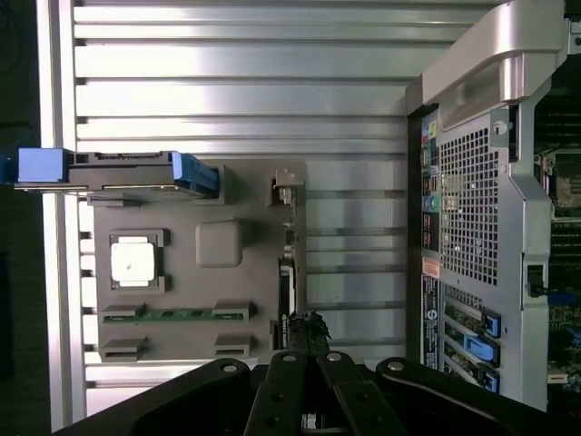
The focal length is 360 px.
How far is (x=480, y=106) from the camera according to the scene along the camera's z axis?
25.5 cm

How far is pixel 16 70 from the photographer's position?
1.21 meters

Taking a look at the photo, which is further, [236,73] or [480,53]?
[236,73]

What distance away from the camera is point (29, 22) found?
1212 millimetres

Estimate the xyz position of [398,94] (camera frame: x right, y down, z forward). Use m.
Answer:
(0.114, -0.134, 0.374)

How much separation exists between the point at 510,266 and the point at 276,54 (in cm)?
29.3

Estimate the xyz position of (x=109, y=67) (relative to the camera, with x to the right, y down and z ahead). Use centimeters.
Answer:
(-18.8, -16.1, 36.8)

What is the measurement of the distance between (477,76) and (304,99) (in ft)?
0.55

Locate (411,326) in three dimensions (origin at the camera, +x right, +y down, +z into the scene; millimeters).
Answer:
(127, 109, 371)

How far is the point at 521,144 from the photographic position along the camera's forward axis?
0.23 meters

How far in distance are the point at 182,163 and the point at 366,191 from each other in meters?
0.22

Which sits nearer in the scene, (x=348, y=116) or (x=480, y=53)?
(x=480, y=53)

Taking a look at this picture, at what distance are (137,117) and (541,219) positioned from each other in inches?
14.33

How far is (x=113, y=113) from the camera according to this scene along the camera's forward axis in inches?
14.55

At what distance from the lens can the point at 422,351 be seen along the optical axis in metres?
0.37

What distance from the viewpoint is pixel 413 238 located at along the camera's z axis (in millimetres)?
365

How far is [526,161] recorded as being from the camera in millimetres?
227

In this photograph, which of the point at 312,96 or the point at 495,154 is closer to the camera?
the point at 495,154

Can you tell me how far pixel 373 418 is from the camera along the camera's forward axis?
7.5 cm

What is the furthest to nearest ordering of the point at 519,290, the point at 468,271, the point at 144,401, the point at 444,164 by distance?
the point at 444,164
the point at 468,271
the point at 519,290
the point at 144,401

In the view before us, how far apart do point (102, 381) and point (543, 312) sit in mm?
408

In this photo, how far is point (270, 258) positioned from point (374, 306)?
0.12 meters

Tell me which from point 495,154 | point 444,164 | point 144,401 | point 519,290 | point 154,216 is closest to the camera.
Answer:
point 144,401
